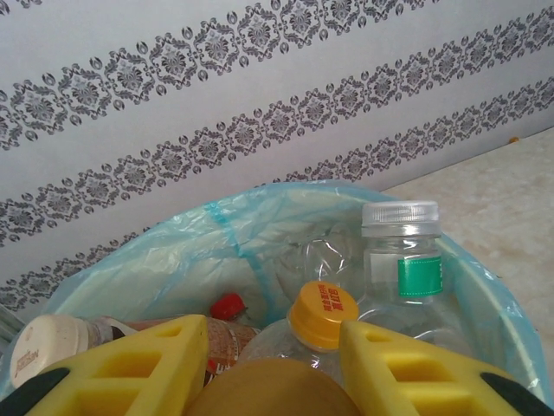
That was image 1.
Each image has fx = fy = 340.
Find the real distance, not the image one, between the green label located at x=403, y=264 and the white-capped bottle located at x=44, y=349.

17.1 centimeters

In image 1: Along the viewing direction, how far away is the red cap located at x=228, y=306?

29.7 centimeters

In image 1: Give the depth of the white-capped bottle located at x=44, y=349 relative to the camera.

14.5 centimeters

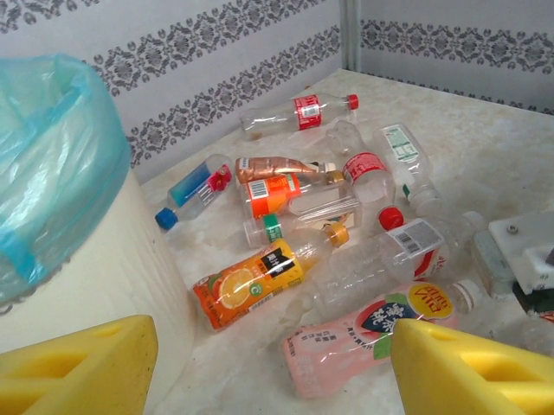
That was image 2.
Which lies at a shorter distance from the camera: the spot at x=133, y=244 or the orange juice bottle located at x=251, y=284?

the spot at x=133, y=244

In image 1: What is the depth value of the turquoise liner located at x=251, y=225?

27.5 centimeters

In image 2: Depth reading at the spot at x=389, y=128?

54.3 centimeters

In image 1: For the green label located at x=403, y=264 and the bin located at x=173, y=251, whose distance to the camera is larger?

the bin

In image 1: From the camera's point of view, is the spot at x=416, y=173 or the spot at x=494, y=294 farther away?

the spot at x=416, y=173

